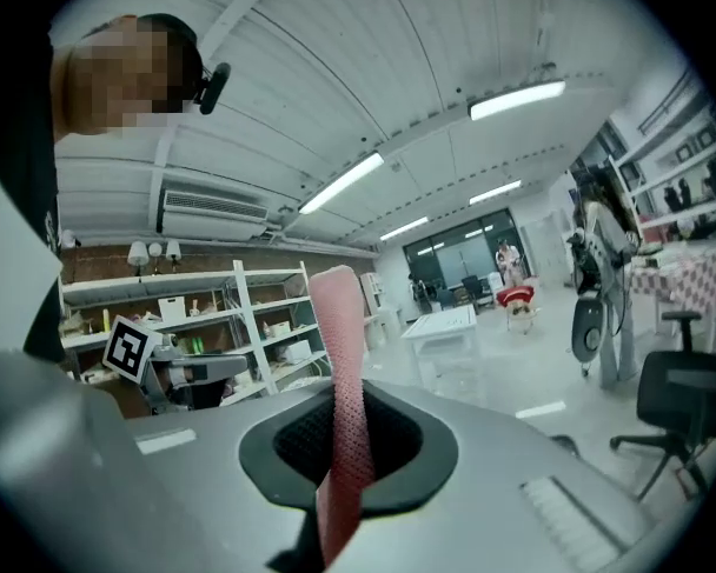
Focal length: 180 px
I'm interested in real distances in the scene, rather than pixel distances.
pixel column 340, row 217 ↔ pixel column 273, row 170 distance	1.79 metres
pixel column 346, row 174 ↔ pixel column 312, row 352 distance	2.45 metres
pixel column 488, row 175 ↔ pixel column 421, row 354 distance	3.62 metres
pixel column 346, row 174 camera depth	1.72 metres
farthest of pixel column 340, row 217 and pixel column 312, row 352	pixel column 340, row 217
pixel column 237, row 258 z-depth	2.42 metres
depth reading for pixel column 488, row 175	2.72 metres
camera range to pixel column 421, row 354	1.46 metres
